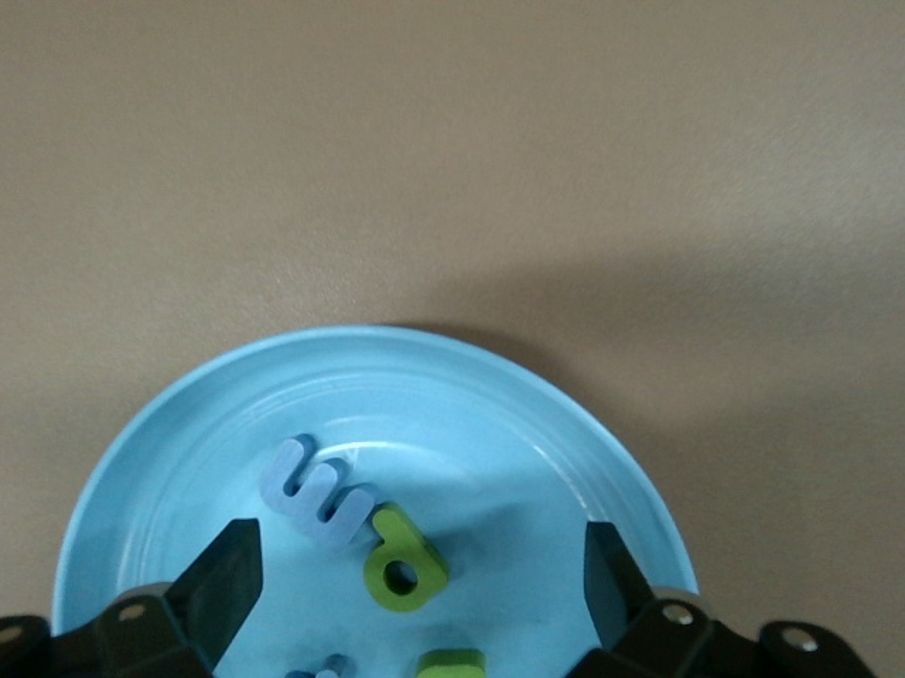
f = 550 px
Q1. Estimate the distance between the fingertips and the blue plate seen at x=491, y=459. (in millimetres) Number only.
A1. 36

